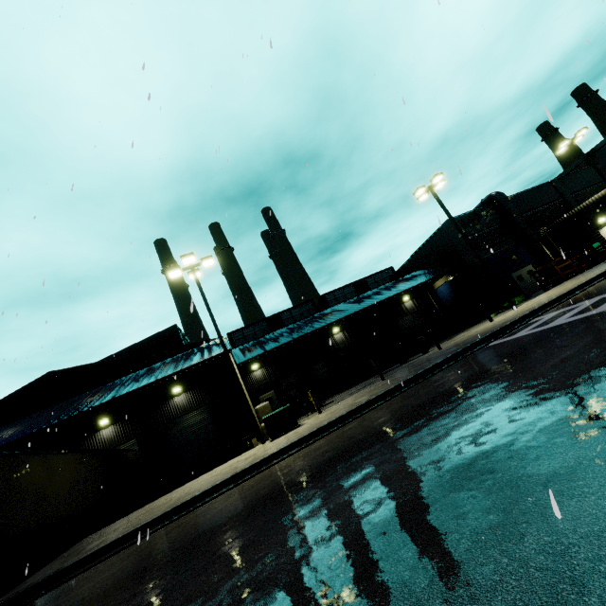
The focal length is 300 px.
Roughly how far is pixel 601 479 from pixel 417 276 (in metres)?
32.6

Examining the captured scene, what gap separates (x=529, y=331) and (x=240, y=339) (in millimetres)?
28001

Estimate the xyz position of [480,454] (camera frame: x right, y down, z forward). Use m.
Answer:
(2.08, 1.78, 3.54)

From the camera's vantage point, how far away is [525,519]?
7.38 feet

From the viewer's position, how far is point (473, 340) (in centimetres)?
1314

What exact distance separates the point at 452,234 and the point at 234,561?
32.6 meters

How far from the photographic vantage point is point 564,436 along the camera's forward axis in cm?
305

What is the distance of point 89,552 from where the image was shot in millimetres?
8289

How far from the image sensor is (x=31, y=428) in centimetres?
1634

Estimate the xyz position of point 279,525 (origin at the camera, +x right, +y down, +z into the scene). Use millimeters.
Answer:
(-338, 3248, 4414)

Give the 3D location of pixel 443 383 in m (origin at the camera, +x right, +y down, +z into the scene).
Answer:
(4.01, 2.31, 8.65)

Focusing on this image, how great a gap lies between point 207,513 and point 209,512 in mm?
51

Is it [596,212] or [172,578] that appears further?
[596,212]

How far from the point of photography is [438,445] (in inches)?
174

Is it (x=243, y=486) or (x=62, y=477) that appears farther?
(x=62, y=477)

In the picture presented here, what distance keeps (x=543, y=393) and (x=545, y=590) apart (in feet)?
11.5

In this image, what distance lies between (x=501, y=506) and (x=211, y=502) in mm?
8199

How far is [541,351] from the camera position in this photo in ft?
22.3

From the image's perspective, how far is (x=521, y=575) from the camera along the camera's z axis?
1838mm

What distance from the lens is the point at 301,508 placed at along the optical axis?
4.64 m

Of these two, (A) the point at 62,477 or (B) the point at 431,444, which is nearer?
(B) the point at 431,444

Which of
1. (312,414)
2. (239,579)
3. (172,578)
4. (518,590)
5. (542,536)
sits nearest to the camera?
(518,590)

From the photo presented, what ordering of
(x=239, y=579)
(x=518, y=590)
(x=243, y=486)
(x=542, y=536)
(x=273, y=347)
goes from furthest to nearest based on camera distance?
1. (x=273, y=347)
2. (x=243, y=486)
3. (x=239, y=579)
4. (x=542, y=536)
5. (x=518, y=590)
